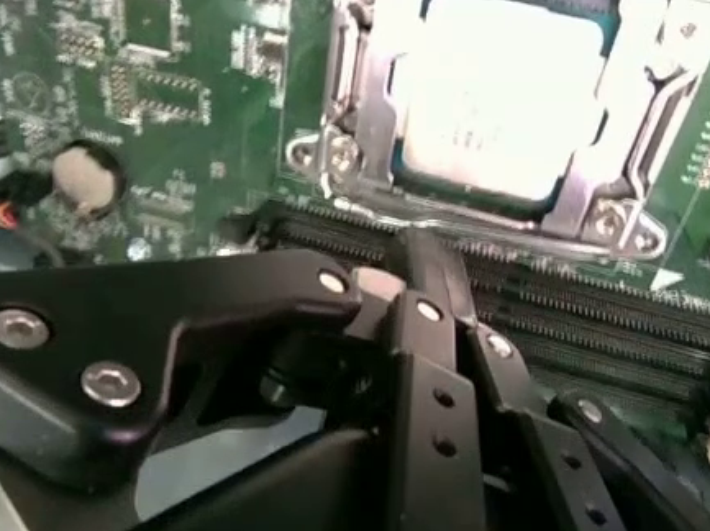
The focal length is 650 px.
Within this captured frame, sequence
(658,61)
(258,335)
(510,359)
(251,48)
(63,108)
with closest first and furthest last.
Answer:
1. (258,335)
2. (510,359)
3. (658,61)
4. (251,48)
5. (63,108)

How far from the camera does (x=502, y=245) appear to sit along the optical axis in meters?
0.178

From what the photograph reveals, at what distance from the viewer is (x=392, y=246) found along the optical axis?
150mm

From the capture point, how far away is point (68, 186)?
0.662 ft

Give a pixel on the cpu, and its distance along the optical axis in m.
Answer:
(514, 76), 0.149 m

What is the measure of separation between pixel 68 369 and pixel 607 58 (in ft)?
0.412

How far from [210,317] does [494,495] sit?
0.046 m

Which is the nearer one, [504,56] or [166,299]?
[166,299]

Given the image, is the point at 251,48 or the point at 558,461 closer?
the point at 558,461

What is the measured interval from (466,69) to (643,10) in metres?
0.038

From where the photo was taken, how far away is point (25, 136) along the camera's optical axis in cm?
20.5

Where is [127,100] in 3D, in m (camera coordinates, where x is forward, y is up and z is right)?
(0.188, 0.046, -0.064)

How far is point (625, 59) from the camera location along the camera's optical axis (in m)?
0.142

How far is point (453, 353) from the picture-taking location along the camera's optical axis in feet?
0.361

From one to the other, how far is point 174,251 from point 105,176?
0.031 m

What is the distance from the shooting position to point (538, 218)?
16.7 cm

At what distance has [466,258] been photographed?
183 millimetres

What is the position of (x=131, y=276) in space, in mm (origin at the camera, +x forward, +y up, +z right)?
(90, -2, -30)
